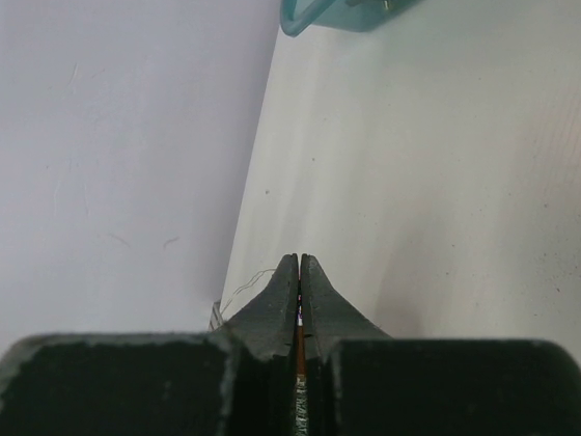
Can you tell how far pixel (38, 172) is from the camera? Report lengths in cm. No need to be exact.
73 centimetres, roughly.
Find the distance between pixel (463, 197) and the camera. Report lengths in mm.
Roughly 266 millimetres from the viewpoint.
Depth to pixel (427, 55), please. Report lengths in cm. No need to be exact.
About 33 centimetres from the camera.
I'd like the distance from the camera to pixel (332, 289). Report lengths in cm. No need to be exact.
11 centimetres.
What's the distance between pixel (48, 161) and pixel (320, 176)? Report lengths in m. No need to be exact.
Just about 0.53 metres.
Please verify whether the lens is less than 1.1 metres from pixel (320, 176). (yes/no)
yes
